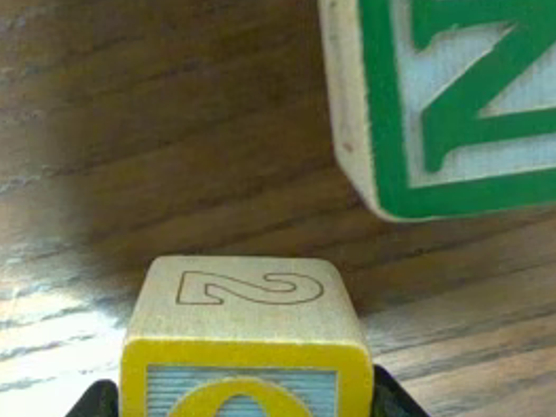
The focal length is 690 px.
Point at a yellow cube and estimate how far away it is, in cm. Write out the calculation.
Pixel: (244, 363)
Endpoints: (121, 401), (369, 412)
Size in pixels = √((369 − 121)² + (412 − 401)²) = 248 px
Physical size ≈ 3.0 cm
Depth = focal length × physical size / size in pixels = 690 × 3.0 / 248 = 8.3 cm
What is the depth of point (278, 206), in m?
0.108
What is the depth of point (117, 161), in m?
0.107
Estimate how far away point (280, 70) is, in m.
0.103
